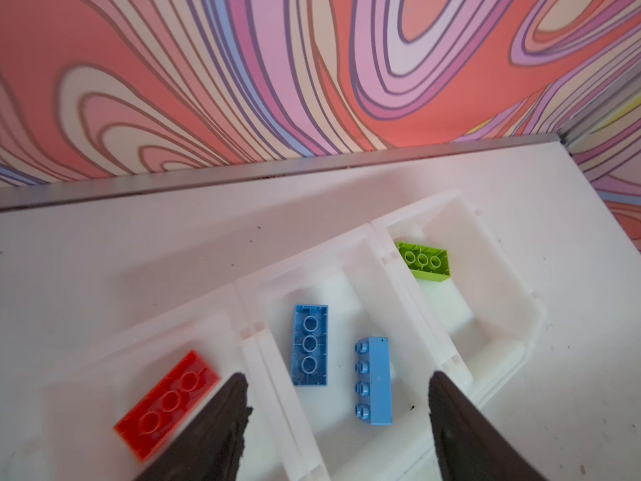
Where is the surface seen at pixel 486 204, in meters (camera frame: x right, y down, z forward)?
(0.251, -0.050, 0.388)

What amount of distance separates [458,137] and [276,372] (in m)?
0.454

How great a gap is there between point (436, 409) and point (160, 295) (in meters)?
0.257

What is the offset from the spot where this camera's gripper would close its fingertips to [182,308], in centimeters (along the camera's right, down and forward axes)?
(-9.7, -0.7, 9.3)

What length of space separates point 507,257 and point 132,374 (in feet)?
1.125

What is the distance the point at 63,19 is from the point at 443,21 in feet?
1.070

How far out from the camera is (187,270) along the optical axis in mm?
276

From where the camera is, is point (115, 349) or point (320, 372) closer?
point (115, 349)

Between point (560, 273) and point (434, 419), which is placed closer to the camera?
point (434, 419)

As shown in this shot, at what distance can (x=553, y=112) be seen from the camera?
467 mm

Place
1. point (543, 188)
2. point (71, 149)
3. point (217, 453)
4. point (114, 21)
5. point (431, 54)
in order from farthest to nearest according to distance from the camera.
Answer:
point (543, 188), point (431, 54), point (71, 149), point (114, 21), point (217, 453)

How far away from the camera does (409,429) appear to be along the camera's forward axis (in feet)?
0.736

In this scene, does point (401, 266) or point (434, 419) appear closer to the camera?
point (434, 419)

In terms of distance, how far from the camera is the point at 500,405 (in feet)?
0.903

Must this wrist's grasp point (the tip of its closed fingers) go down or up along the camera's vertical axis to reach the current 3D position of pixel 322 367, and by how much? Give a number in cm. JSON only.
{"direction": "down", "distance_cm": 5.5}

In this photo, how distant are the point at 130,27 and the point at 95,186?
0.168 meters

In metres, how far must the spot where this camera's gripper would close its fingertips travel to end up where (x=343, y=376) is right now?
0.177

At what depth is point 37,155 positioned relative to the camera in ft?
0.906

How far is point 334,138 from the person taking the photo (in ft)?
1.216

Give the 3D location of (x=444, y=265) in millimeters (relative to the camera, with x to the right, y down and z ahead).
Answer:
(144, 26, 302)

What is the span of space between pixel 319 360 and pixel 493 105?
437 mm

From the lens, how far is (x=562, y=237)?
391 mm

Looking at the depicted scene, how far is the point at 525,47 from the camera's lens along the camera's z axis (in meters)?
0.326

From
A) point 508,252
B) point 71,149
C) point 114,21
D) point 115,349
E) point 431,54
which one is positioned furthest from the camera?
point 508,252

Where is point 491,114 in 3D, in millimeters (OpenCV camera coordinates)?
(284, -195, 423)

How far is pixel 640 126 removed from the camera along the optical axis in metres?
0.432

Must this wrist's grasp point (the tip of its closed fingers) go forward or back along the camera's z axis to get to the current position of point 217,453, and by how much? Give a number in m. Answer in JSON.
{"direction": "back", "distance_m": 0.018}
